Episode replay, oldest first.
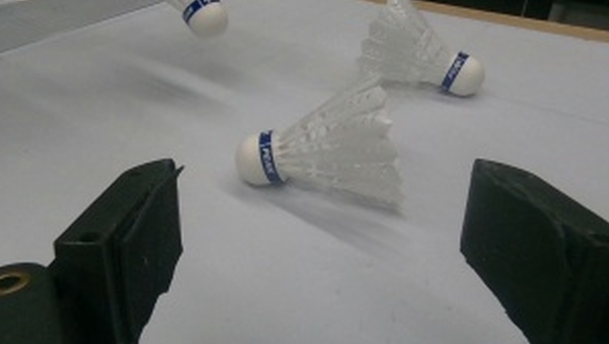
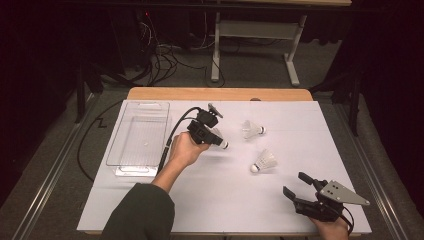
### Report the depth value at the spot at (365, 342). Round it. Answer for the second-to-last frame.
15 cm

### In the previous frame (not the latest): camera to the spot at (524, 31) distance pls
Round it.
40 cm

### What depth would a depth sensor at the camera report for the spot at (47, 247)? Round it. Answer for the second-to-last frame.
19 cm

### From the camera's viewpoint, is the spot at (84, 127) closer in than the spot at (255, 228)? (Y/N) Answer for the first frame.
N

